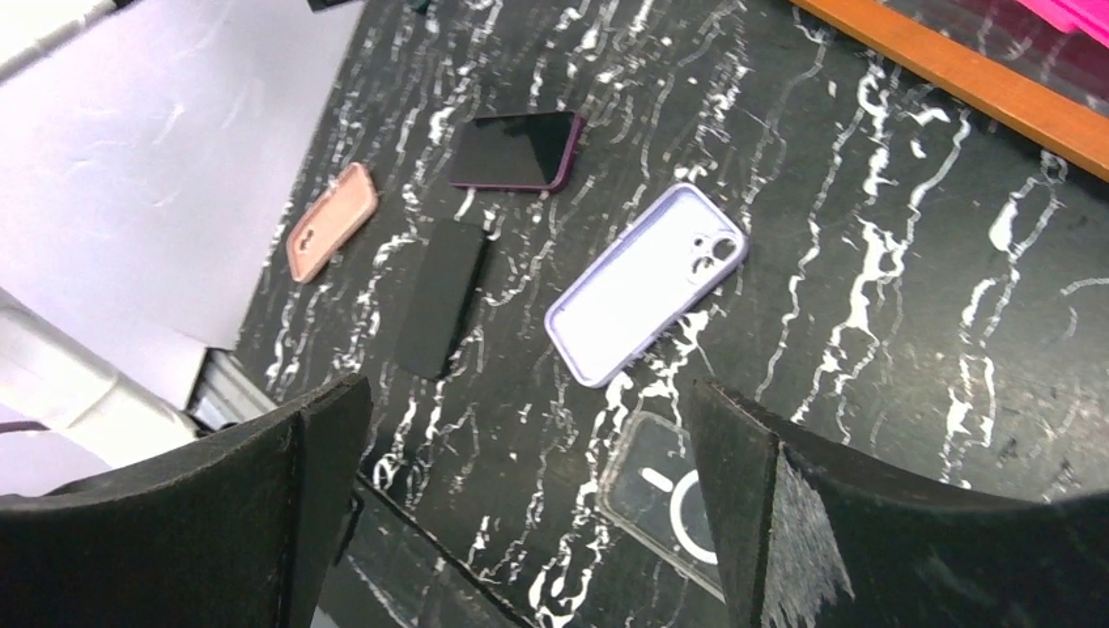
[request] The lilac case at pixel x=679, y=249 and the phone at pixel x=514, y=156: which one is nearer to the camera?
[reply] The lilac case, it seems.
